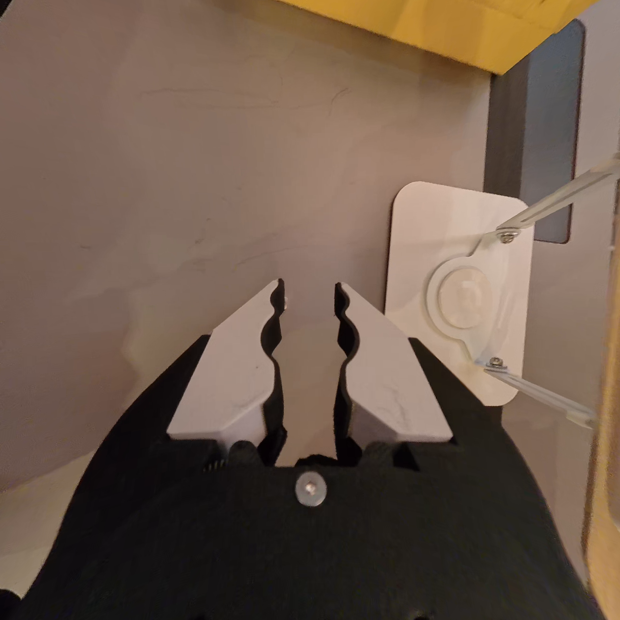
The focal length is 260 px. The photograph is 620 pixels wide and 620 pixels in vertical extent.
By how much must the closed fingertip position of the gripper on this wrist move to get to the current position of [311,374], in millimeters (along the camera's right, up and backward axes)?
(1, -77, -100)

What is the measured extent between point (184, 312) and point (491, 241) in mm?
316

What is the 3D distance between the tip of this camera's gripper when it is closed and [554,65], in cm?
40.5

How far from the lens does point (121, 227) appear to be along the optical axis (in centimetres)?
22.0

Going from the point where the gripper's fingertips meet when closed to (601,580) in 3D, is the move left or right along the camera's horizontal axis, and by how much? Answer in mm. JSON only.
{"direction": "right", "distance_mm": 130}

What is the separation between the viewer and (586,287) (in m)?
0.309

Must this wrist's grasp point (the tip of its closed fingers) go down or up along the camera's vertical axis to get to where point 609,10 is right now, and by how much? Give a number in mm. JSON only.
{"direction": "up", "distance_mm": 337}

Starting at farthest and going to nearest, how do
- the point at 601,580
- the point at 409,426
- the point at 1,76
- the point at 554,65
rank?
the point at 554,65
the point at 1,76
the point at 601,580
the point at 409,426

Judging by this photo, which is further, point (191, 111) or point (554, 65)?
point (554, 65)

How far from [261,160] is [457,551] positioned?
273 millimetres

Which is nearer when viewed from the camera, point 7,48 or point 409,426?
point 409,426

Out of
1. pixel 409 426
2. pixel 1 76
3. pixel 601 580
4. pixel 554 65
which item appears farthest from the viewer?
pixel 554 65

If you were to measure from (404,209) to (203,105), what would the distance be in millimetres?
207

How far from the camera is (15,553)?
0.686 ft

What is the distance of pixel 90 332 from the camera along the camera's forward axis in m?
0.217

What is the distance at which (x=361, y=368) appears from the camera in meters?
0.081

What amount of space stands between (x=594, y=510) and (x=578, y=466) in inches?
11.27

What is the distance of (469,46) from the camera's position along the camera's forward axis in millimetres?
250

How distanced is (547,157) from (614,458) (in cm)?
33.0

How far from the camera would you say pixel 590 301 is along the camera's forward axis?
0.311 meters

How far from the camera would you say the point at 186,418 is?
6.6cm

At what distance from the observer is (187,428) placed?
2.52 inches

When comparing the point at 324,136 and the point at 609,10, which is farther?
the point at 609,10

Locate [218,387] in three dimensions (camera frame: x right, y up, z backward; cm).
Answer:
(-2.6, -2.2, -7.5)

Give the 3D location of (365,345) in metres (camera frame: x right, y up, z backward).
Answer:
(0.019, -0.012, -0.090)

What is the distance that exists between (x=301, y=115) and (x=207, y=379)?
0.869ft

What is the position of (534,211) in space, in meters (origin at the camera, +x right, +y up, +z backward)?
(0.184, 0.081, -0.213)
